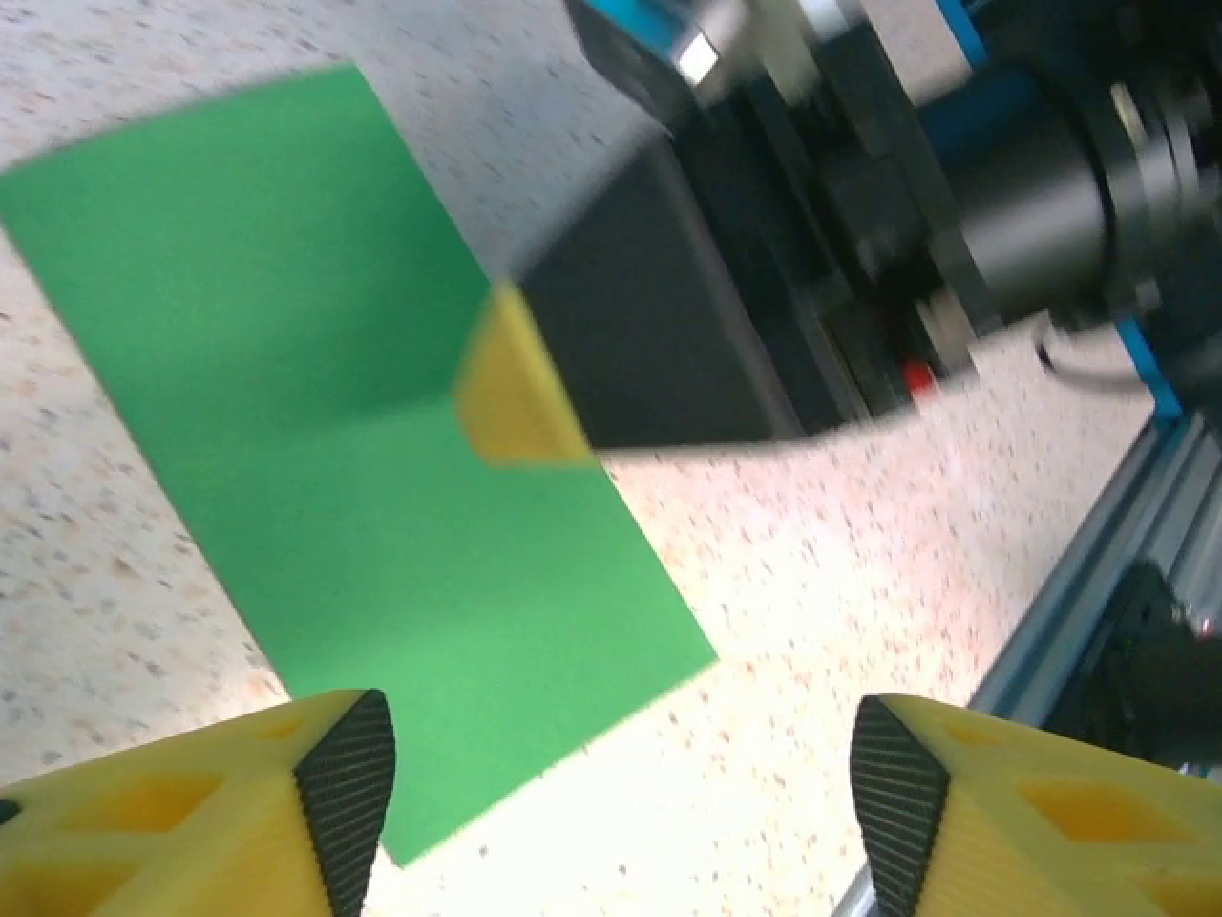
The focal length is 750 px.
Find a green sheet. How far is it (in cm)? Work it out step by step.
Location: (256, 268)
Edges: (163, 117), (554, 760)
Size in the image = √((554 − 163)² + (760 − 117)²) = 753 px
Real size ≈ 21.6 cm
Distance = focal length × real size / size in the image = 750 × 21.6 / 753 = 21.5 cm
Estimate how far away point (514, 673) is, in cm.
21.9
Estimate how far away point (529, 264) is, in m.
0.13
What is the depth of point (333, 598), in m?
0.20
